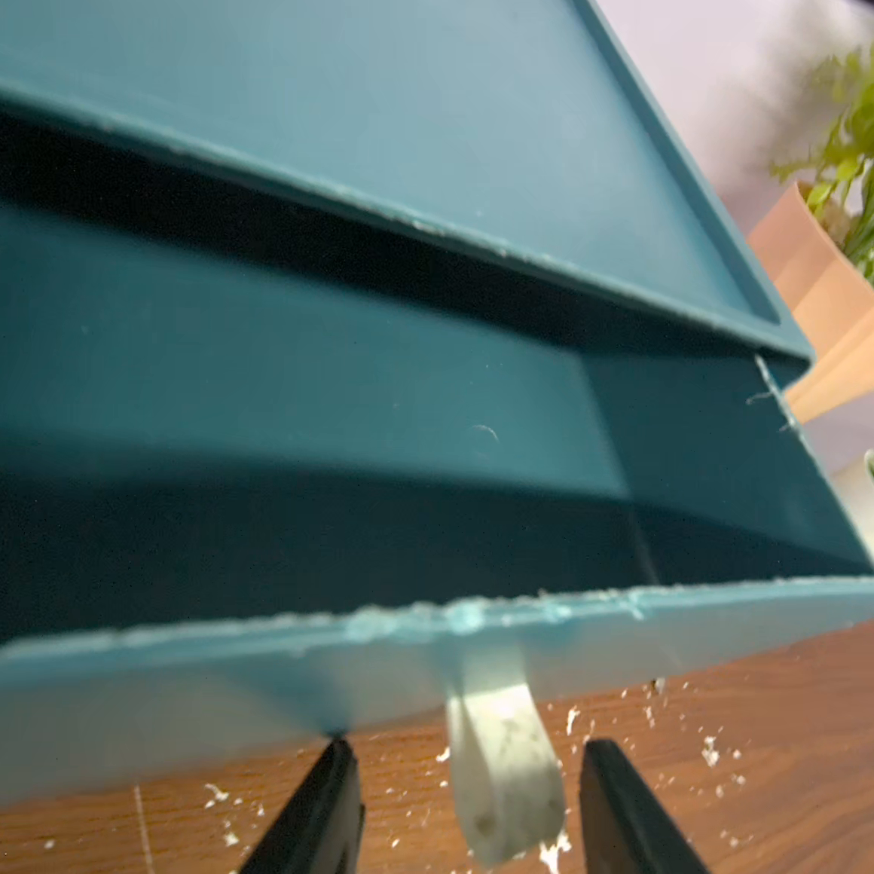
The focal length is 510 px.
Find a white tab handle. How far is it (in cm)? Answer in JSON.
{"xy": [498, 775], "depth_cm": 8.0}
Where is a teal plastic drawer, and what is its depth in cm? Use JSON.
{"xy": [212, 454], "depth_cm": 12.2}
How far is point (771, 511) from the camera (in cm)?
13.5
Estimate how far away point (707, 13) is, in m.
0.414
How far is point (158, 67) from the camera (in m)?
0.072
